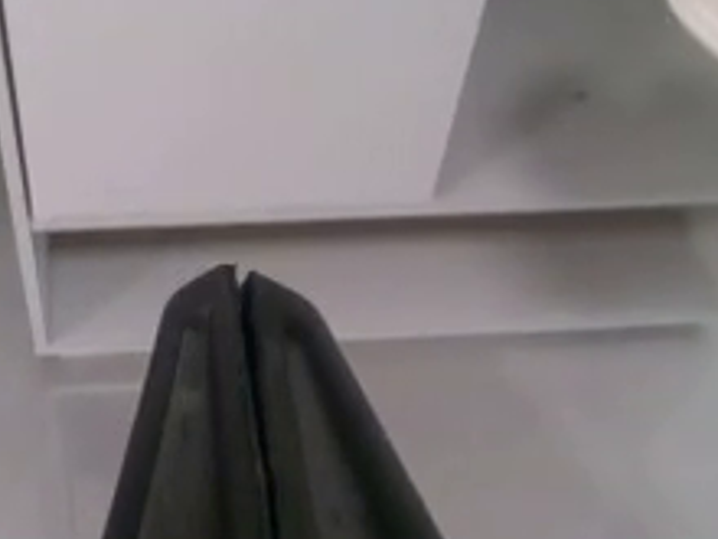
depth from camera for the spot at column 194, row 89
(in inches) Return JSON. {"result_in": 21.0}
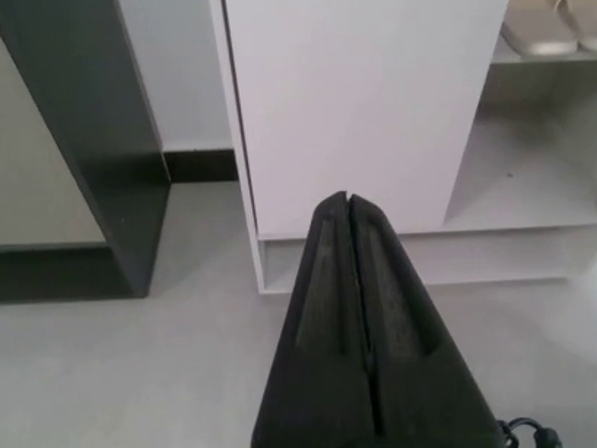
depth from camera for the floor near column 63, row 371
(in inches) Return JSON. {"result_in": 24.3}
